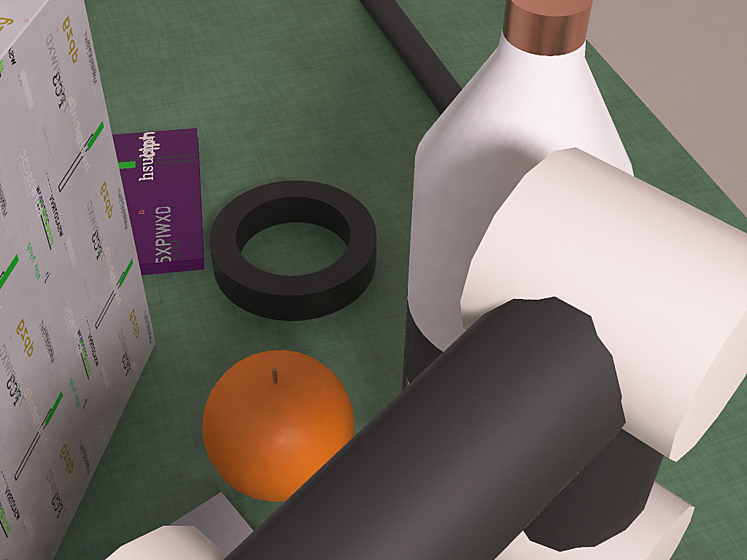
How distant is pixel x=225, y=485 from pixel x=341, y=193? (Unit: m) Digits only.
0.230
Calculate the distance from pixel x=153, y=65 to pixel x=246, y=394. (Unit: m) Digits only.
0.420
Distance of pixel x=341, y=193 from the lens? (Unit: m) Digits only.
0.723
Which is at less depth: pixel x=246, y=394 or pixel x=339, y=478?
pixel x=339, y=478
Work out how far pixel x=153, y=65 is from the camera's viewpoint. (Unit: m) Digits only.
0.866
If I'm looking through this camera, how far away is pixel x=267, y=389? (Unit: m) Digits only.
0.539
